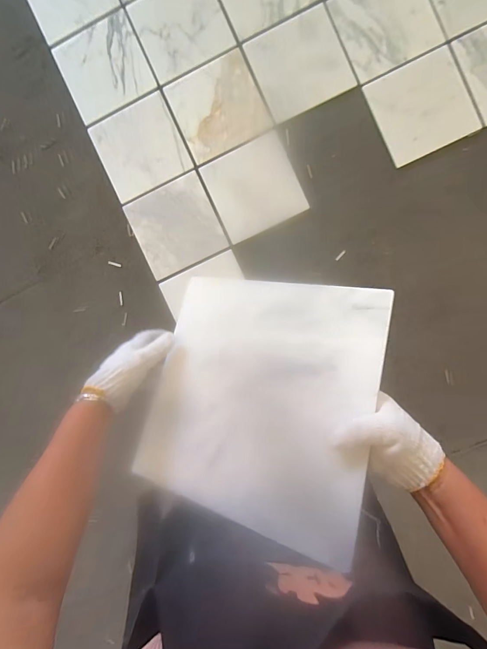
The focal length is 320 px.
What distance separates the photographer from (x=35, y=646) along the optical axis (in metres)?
0.257

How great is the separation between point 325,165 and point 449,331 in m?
0.832

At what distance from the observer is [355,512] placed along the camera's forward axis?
13.30 inches

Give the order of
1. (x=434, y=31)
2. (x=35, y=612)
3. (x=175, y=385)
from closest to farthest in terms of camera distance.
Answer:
(x=35, y=612)
(x=175, y=385)
(x=434, y=31)

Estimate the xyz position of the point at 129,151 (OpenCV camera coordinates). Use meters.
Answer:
(-0.403, -0.615, 1.136)

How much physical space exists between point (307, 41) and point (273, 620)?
4.731 feet

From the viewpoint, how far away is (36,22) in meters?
1.123

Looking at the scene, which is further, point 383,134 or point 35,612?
point 383,134

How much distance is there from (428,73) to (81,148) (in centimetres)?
121.0

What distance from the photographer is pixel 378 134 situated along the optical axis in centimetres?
111.7

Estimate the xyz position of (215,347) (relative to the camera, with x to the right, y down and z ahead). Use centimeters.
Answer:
(-4.1, 3.3, 47.2)

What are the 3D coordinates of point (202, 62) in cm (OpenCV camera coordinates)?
(-14.2, -90.1, 109.4)

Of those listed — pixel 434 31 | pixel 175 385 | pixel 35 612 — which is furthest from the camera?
pixel 434 31

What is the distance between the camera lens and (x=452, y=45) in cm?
103.5

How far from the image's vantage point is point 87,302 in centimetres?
118.2

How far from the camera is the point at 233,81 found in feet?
3.625

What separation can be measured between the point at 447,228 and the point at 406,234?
13.6 cm

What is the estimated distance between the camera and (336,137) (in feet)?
3.660

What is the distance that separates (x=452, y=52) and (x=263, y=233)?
839 mm

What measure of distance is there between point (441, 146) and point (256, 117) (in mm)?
646

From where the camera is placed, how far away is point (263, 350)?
0.452 metres

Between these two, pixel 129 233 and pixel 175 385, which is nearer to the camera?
pixel 175 385

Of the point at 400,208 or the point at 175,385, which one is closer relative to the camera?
the point at 175,385
